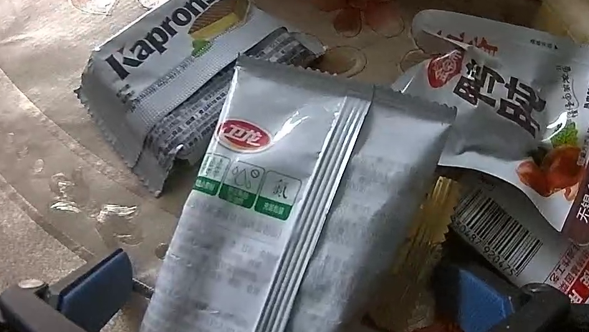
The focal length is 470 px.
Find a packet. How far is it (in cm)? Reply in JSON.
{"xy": [309, 191], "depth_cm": 12.7}
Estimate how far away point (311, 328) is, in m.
0.112
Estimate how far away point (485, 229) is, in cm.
13.1
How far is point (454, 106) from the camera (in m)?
0.134
